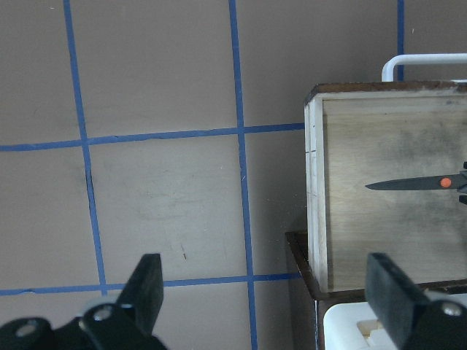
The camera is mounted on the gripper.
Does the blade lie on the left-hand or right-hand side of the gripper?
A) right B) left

A)

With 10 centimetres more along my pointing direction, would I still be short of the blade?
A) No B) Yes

B)

